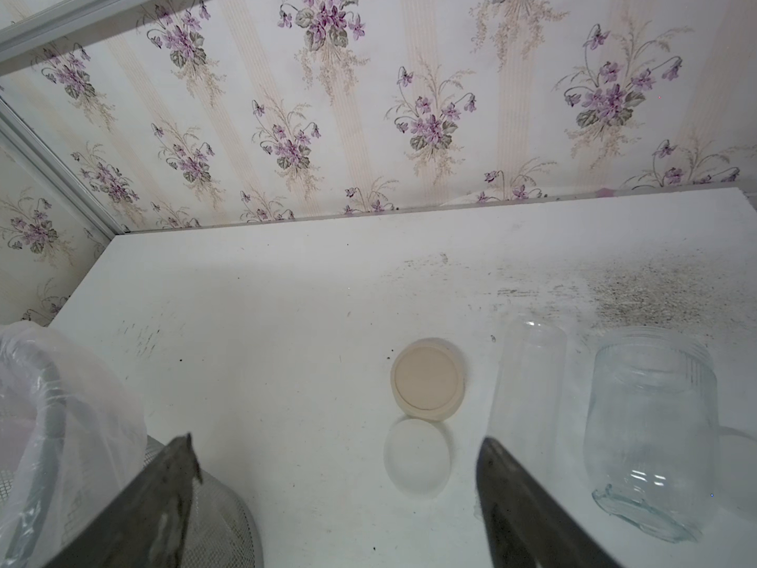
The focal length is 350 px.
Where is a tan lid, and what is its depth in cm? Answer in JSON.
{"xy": [426, 382], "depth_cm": 39.9}
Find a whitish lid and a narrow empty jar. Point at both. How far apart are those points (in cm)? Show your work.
Whitish lid: pixel (418, 456), depth ≈ 36.3 cm
Narrow empty jar: pixel (528, 395), depth ≈ 36.8 cm
Gap across the image ≈ 12.9 cm
Depth gap = 36.8 − 36.3 = 0.5 cm
Straight-line distance = √(gap across the image² + depth gap²) = √(12.9² + 0.5²) = 12.9 cm
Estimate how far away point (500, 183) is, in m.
0.565
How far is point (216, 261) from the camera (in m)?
0.662
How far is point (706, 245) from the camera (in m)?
0.411
